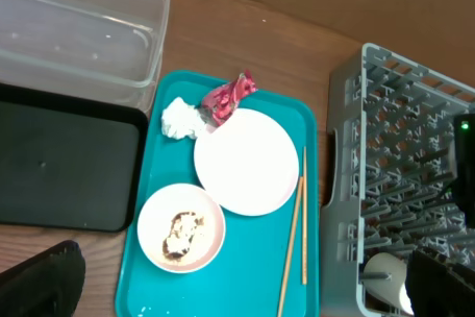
1. Which way should you move, and how far in each direction, so you point directly at the teal tray located at (223, 295)?
Left 1.4 inches, down 13.7 inches
2. Left or right of the claw is the white bowl located at (179, 197)?
Left
3. How far away along the pointing direction is the white bowl located at (179, 197) from the gripper fingertips?
13.1 inches
4. How far should the end effector advance along its axis to be level with the teal tray located at (223, 295)?
10.7 inches
